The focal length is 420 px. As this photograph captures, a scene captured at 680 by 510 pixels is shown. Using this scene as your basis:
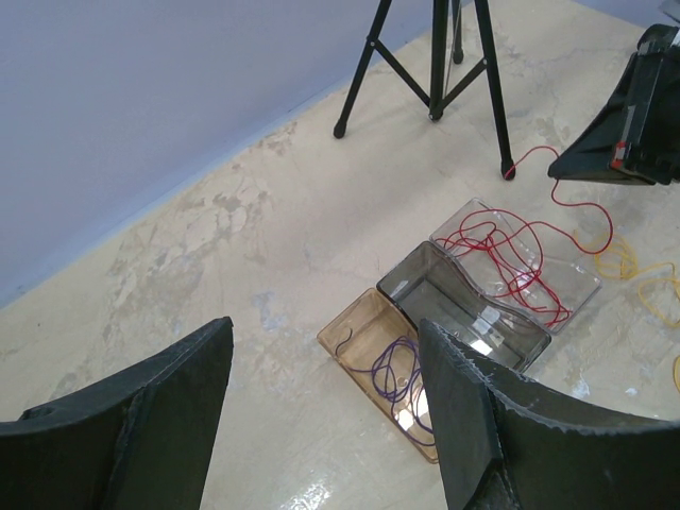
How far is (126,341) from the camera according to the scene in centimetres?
52.1

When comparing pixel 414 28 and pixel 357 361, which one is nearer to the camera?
pixel 357 361

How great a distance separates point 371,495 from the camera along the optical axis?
1.302 feet

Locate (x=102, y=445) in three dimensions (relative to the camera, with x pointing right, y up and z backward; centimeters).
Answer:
(-4.0, -3.1, -6.7)

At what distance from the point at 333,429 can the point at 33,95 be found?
1.691ft

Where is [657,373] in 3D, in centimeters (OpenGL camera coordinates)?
(31.3, -11.6, -41.3)

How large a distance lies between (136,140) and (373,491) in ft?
1.786

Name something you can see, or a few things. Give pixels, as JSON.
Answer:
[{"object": "purple cable", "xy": [398, 366]}]

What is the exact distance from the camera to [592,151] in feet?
1.206

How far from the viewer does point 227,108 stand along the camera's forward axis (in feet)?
2.111

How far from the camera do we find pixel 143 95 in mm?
556

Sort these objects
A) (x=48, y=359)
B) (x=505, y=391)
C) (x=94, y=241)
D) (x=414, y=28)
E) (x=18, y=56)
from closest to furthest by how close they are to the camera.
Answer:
(x=505, y=391) < (x=18, y=56) < (x=48, y=359) < (x=94, y=241) < (x=414, y=28)

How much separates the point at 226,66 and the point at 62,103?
0.220 m

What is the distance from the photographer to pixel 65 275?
0.591 metres

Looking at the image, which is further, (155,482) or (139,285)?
(139,285)

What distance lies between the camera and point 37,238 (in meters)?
0.583

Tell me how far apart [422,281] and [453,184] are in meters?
0.156

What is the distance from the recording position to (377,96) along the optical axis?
2.241 feet
